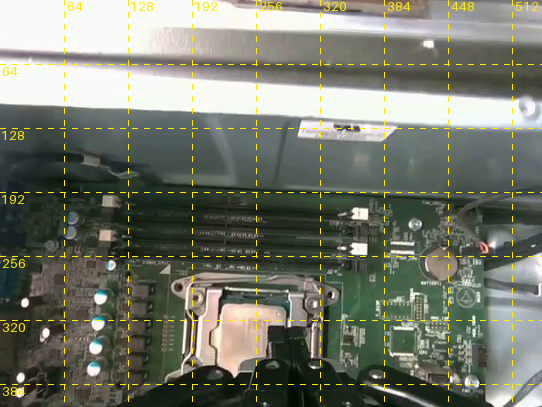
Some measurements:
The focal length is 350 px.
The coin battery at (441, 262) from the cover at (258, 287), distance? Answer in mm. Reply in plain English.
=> Somewhere around 112 mm.
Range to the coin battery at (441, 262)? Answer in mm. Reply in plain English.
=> Roughly 215 mm.
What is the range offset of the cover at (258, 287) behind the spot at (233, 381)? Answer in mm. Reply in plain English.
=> Looks like 103 mm.
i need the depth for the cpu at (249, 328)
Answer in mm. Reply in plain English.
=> The camera is 204 mm from the cpu at (249, 328).
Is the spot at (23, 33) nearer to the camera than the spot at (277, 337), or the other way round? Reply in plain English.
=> the spot at (23, 33)
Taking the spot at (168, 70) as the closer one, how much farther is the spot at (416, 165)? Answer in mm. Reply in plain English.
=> It's 81 mm farther away.
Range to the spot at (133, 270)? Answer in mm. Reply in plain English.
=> Roughly 215 mm.
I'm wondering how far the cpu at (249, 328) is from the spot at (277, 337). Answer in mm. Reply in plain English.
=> About 68 mm, straight-line.
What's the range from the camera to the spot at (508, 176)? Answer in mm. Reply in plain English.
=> Roughly 167 mm from the viewpoint.
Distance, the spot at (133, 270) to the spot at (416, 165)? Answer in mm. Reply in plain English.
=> They're about 170 mm apart.
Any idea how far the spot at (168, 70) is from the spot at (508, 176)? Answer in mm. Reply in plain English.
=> Looks like 164 mm.
